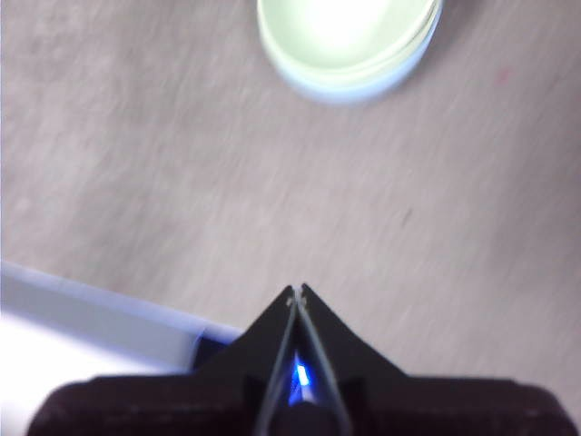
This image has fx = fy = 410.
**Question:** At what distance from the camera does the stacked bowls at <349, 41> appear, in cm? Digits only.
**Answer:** 37.3

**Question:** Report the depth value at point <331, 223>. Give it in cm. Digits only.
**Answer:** 35.7

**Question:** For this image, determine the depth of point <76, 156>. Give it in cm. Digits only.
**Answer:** 45.1

